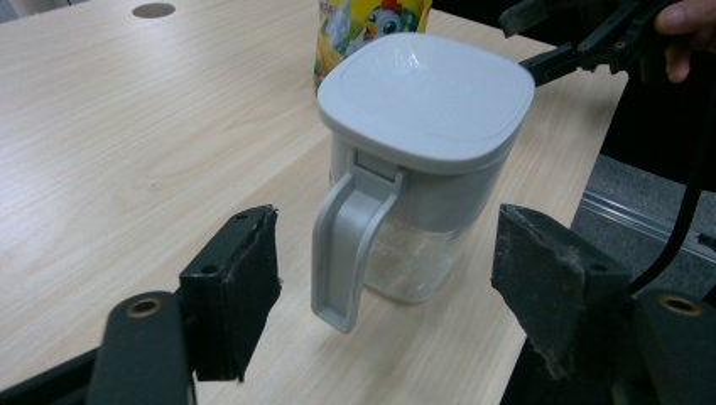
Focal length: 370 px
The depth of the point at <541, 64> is 28 centimetres.
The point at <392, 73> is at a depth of 15 centimetres.
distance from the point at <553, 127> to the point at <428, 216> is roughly 26 centimetres
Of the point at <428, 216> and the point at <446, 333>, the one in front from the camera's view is the point at <428, 216>.
